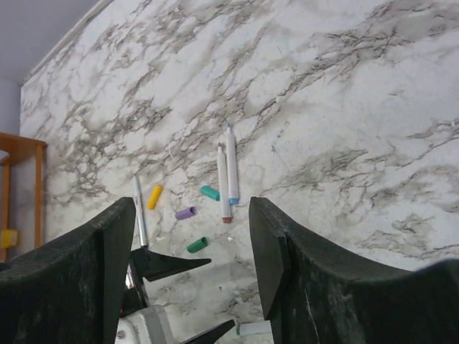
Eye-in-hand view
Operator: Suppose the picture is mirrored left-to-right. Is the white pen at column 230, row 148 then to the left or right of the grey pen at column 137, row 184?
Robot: left
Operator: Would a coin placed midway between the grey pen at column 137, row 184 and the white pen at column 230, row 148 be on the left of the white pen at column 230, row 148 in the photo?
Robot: yes
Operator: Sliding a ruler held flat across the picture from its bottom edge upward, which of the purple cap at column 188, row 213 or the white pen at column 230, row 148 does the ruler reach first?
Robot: the purple cap
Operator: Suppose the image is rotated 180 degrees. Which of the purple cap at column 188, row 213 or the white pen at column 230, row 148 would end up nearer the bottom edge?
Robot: the white pen
